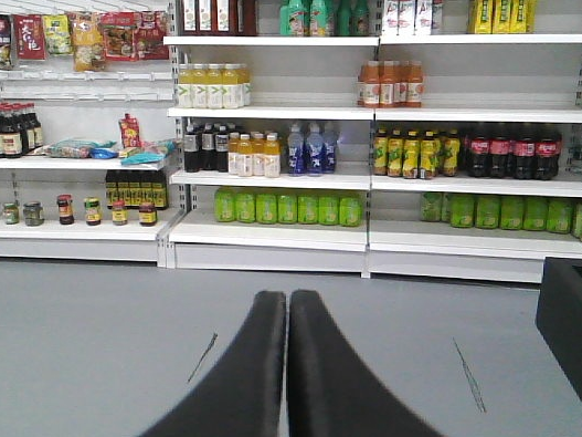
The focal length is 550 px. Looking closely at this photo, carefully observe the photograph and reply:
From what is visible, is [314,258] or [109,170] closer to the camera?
[314,258]

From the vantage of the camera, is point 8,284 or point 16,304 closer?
point 16,304

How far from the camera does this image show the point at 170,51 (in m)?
2.52

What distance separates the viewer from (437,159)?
2366mm

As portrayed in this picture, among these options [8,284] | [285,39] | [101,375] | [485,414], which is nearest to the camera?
[485,414]

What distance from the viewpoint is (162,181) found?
2710 millimetres

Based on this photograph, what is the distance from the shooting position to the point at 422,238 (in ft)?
7.88

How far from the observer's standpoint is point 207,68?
2.29 meters

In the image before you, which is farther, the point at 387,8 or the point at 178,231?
the point at 178,231

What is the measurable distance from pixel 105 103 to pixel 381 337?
5.734ft

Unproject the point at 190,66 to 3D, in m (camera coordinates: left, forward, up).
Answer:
(0.434, 2.328, 0.652)

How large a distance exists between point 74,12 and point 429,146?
68.26 inches

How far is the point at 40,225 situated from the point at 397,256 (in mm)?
1652

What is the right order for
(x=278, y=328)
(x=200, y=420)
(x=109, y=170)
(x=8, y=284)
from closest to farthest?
(x=200, y=420), (x=278, y=328), (x=8, y=284), (x=109, y=170)

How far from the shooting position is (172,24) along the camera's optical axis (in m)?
2.49

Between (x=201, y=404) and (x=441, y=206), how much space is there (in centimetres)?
258.7

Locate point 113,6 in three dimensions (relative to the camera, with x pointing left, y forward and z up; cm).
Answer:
(83.2, 252.8, 99.4)

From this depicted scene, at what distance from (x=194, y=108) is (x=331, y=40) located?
0.65 m

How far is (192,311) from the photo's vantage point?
211.6cm

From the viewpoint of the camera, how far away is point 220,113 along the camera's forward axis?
2278 mm

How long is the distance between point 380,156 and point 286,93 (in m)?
0.55

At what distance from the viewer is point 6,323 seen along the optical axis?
203.3 centimetres

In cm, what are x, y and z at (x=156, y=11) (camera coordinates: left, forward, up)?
(62.1, 248.6, 95.2)
